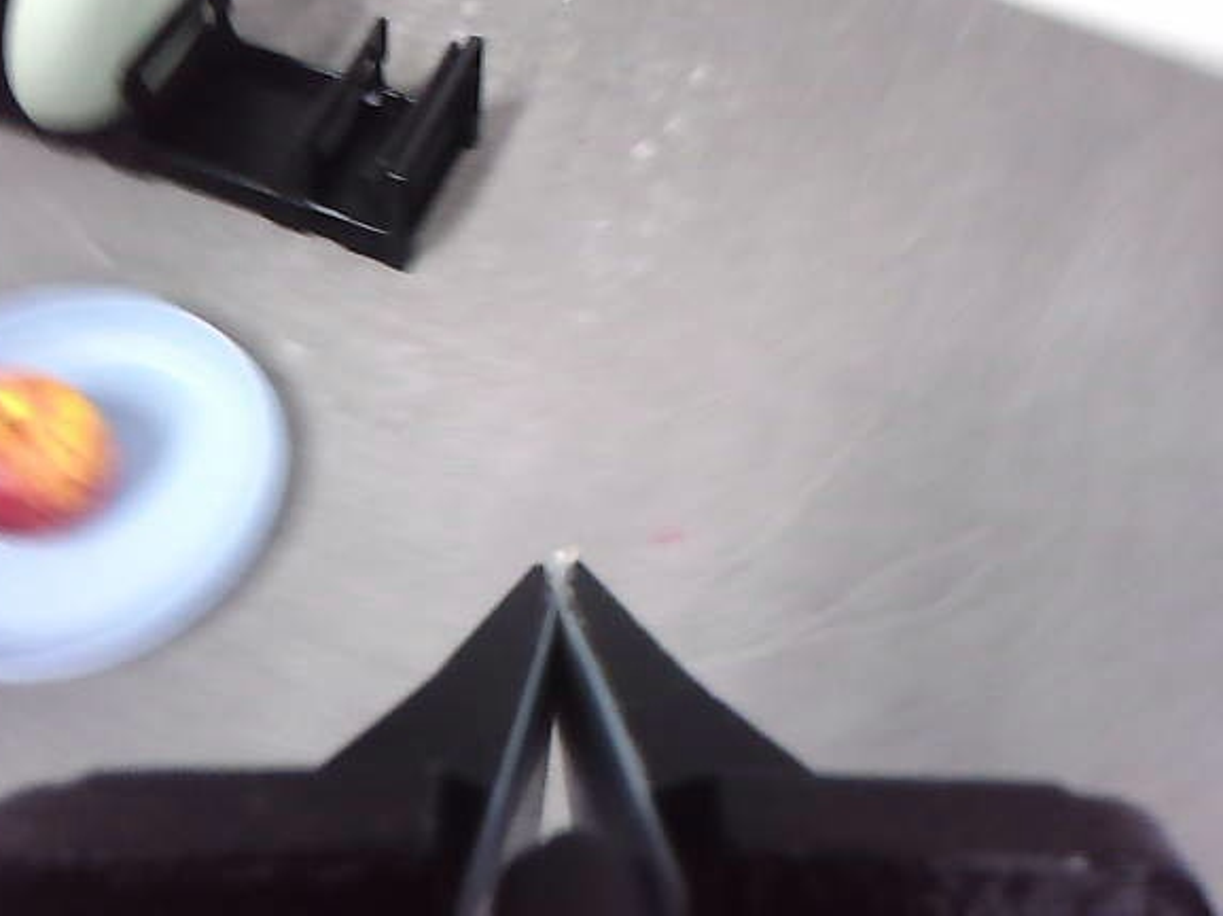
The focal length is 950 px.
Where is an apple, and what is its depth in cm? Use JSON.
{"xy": [15, 450], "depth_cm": 40.2}
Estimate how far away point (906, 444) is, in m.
0.550
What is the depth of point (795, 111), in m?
0.670
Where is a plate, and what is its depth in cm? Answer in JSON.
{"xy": [166, 514], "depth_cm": 47.4}
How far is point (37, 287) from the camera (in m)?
0.527
